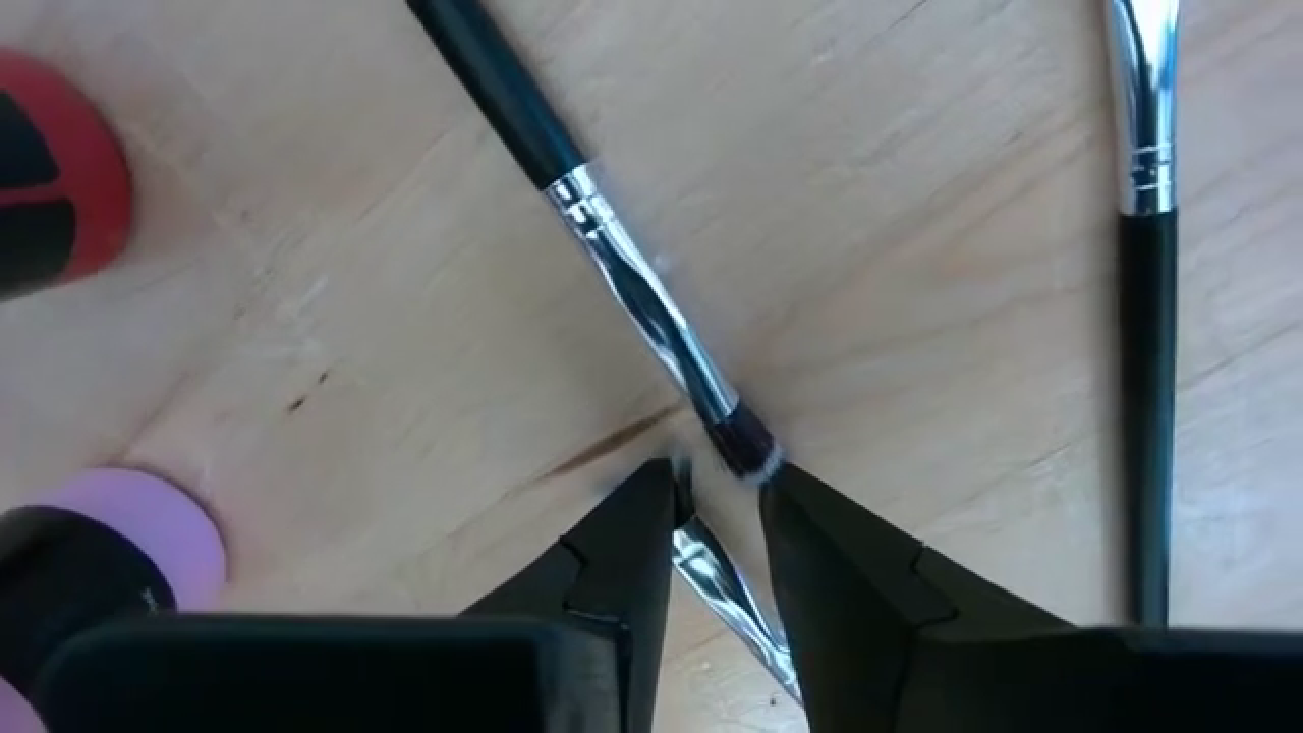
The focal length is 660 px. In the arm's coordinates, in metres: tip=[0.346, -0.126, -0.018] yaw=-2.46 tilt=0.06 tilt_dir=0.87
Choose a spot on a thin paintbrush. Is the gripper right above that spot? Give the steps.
Thin paintbrush: at (717, 581)
Where the gripper would land: (718, 487)
Error right in the image: about 0.000 m
Error up in the image: about -0.014 m
Image right, in the arm's axes = (cos(yaw), sin(yaw)) = (cos(-2.46), sin(-2.46)) = (-0.777, -0.630)
Image up, in the arm's axes = (-sin(yaw), cos(yaw)) = (0.630, -0.777)
Move = error right * image right + error up * image up = 0.000 * (-0.777, -0.630) + (-0.014) * (0.630, -0.777) = (-0.009, 0.011) m
Target = tip + move = (0.346, -0.126) + (-0.009, 0.011) = (0.337, -0.115) m
Distance to move = sqrt((-0.009)^2 + 0.011^2) = 0.014 m
Lined up (within 0.02 m)? 0.014 < 0.02, so yes
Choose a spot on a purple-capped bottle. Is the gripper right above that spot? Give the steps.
Purple-capped bottle: at (123, 538)
Where the gripper would land: (718, 487)
Error right in the image: about -0.096 m
Error up in the image: about -0.006 m
Image right, in the arm's axes = (cos(yaw), sin(yaw)) = (cos(-2.46), sin(-2.46)) = (-0.777, -0.630)
Image up, in the arm's axes = (-sin(yaw), cos(yaw)) = (0.630, -0.777)
Move = error right * image right + error up * image up = -0.096 * (-0.777, -0.630) + (-0.006) * (0.630, -0.777) = (0.071, 0.065) m
Target = tip + move = (0.346, -0.126) + (0.071, 0.065) = (0.417, -0.061) m
Distance to move = sqrt(0.071^2 + 0.065^2) = 0.096 m
Lined up (within 0.02 m)? 0.096 >= 0.02, so no
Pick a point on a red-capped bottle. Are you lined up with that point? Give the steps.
Red-capped bottle: at (60, 172)
Where the gripper would land: (718, 487)
Error right in the image: about -0.086 m
Error up in the image: about 0.052 m
Image right, in the arm's axes = (cos(yaw), sin(yaw)) = (cos(-2.46), sin(-2.46)) = (-0.777, -0.630)
Image up, in the arm's axes = (-sin(yaw), cos(yaw)) = (0.630, -0.777)
Move = error right * image right + error up * image up = -0.086 * (-0.777, -0.630) + 0.052 * (0.630, -0.777) = (0.100, 0.014) m
Target = tip + move = (0.346, -0.126) + (0.100, 0.014) = (0.446, -0.112) m
Distance to move = sqrt(0.100^2 + 0.014^2) = 0.101 m
Lined up (within 0.02 m)? 0.101 >= 0.02, so no
